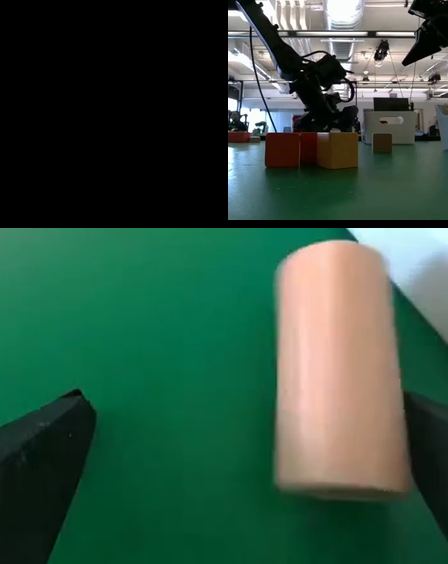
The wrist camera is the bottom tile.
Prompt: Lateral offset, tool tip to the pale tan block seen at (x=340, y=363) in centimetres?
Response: Right by 1.9 cm

